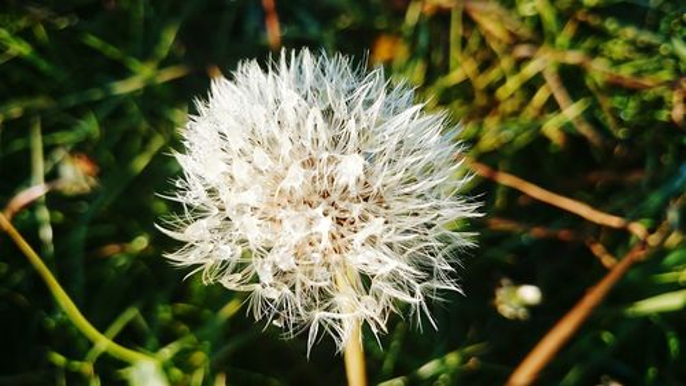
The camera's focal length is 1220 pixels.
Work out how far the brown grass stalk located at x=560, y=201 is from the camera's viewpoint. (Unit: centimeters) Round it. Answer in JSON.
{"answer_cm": 22}

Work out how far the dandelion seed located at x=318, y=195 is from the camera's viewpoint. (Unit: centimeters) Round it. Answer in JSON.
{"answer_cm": 17}

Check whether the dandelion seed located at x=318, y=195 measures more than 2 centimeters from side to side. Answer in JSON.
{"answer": true}

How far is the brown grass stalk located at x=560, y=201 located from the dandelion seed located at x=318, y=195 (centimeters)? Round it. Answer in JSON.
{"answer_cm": 7}

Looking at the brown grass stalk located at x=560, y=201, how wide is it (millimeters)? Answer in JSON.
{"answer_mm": 2}

